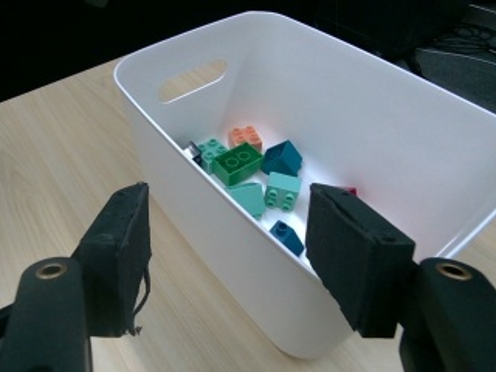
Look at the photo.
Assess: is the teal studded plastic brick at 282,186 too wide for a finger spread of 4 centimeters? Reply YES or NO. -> NO
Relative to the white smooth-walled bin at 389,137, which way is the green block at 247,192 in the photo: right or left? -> left
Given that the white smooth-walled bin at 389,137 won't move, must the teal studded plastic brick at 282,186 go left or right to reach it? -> right
